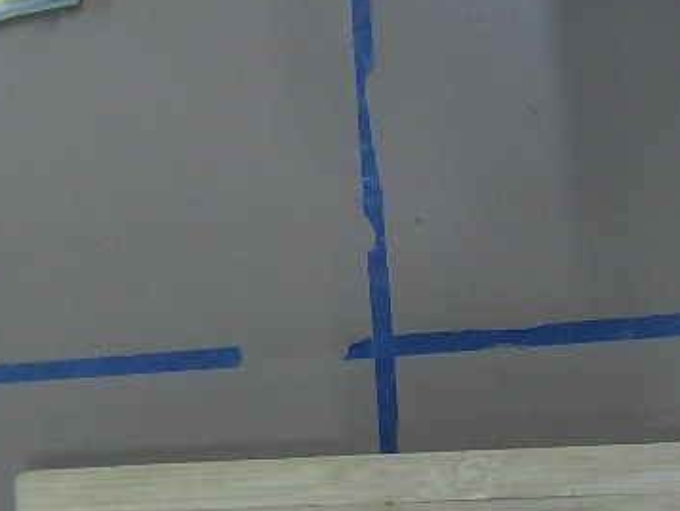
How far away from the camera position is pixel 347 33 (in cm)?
42.6

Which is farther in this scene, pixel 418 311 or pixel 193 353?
pixel 193 353

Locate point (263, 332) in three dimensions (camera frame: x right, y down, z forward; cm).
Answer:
(-3.6, 3.7, 43.4)

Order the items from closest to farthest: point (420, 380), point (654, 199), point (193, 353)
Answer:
point (654, 199)
point (420, 380)
point (193, 353)

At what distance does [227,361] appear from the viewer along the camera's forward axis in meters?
0.439

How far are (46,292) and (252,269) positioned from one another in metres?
0.115

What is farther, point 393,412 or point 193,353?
point 193,353

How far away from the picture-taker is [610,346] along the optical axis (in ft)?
1.244

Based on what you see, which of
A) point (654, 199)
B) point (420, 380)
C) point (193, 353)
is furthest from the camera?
point (193, 353)

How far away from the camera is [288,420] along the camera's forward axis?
427mm

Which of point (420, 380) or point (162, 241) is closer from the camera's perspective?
point (420, 380)

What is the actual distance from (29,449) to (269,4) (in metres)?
0.257

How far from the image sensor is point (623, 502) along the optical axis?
0.360 meters

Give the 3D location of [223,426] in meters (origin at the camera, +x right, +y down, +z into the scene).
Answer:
(-0.056, 0.083, 0.438)

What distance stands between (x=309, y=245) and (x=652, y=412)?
0.577 feet

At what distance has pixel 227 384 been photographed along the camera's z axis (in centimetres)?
43.8

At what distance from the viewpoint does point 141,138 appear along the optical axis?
0.460m

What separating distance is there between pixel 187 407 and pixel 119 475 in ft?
0.147

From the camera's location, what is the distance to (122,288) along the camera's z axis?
46.0 centimetres

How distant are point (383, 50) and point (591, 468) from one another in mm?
214

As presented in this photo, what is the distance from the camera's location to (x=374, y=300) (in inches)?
16.38

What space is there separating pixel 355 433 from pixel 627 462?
12.6cm

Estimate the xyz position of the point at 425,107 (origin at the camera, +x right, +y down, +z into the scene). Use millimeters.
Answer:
(40, -70, 412)
